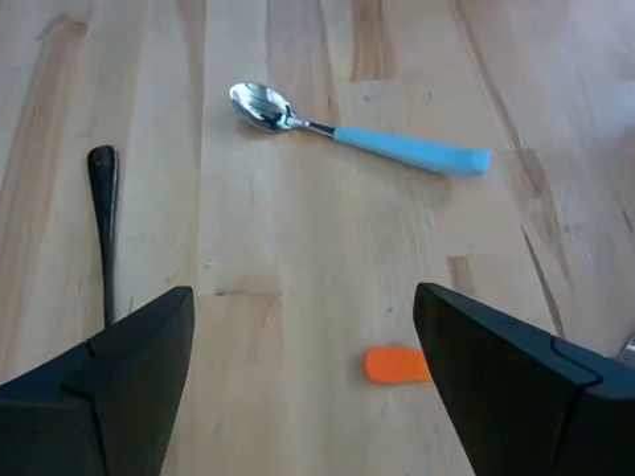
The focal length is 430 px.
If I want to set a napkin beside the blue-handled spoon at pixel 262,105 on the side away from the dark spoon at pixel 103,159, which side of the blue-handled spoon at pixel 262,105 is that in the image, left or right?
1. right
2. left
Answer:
1.
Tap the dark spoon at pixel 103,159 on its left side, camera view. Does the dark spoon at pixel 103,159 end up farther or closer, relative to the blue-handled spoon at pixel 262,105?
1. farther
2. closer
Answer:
2.
